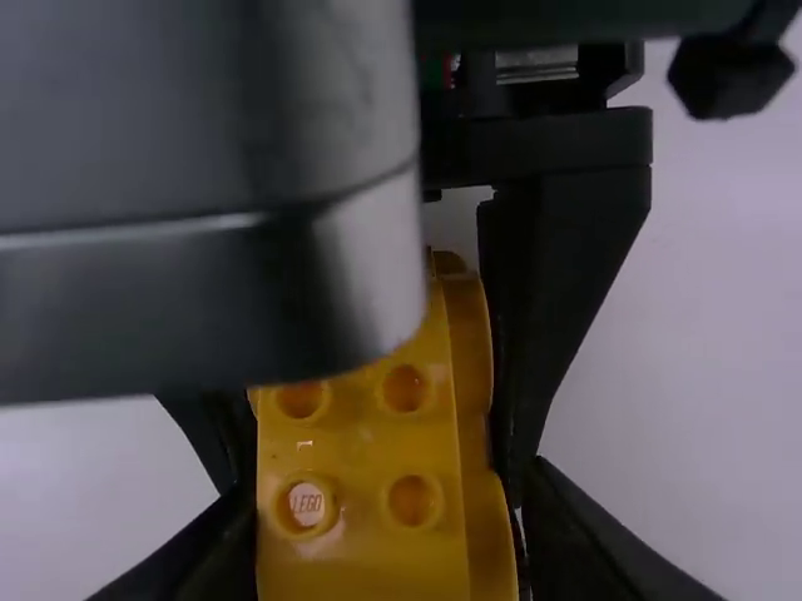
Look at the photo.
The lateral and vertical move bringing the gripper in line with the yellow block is 8 millimetres left and 14 millimetres up.
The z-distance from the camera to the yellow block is 86 millimetres.
